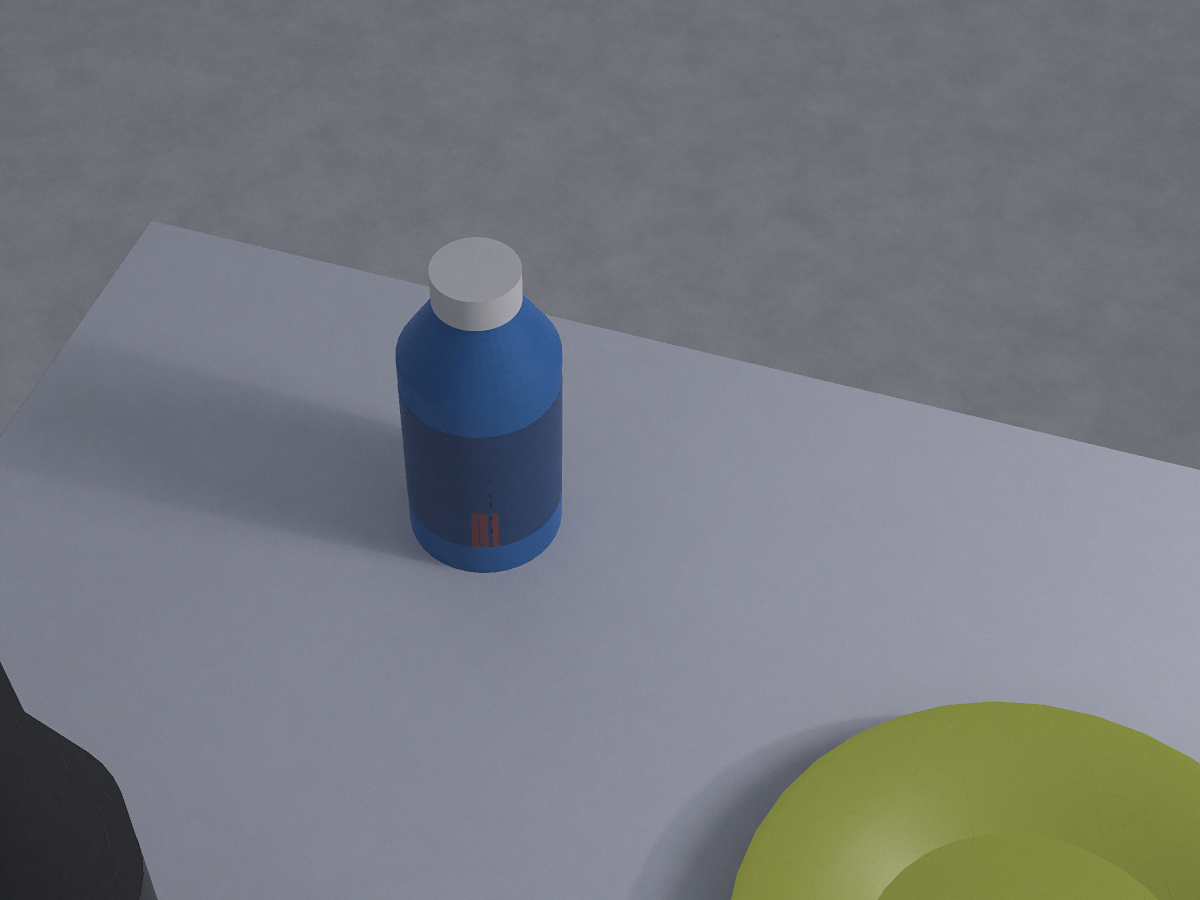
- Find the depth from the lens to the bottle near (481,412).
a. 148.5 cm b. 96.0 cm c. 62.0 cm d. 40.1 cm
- c
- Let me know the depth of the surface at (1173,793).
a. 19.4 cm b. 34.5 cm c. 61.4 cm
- c
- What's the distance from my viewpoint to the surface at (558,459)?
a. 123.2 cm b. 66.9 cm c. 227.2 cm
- b
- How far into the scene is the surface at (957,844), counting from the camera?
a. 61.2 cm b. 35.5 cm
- a
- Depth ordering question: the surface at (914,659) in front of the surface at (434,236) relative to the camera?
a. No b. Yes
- b
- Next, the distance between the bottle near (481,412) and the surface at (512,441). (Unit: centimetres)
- 2.0 cm.
